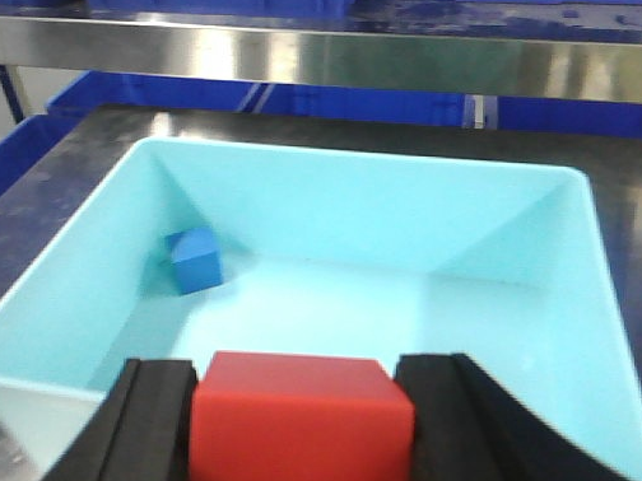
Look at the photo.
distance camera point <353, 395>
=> About 0.097 m.
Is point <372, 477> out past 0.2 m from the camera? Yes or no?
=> No.
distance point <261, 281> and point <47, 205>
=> About 0.242 m.
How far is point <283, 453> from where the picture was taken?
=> About 0.095 m.
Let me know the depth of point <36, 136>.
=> About 1.227 m.
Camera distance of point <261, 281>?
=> About 0.488 m.
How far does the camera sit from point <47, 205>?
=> About 0.585 m.
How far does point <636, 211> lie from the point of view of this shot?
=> About 0.557 m.
